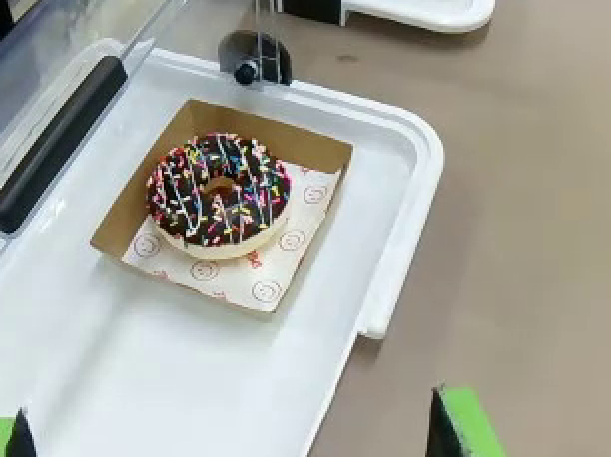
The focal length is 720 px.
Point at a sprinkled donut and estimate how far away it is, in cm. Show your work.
Position in the image: (218, 196)
Edge pixels: (160, 229), (281, 162)
Size in the image = √((281 − 160)² + (229 − 162)²) = 138 px
Real size ≈ 9.2 cm
Distance = focal length × real size ÷ size in the image = 720 × 9.2 ÷ 138 = 48.0 cm
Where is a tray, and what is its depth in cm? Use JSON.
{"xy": [174, 438], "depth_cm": 40.6}
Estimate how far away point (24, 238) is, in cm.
50.3
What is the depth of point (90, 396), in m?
0.43
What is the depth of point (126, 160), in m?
0.54
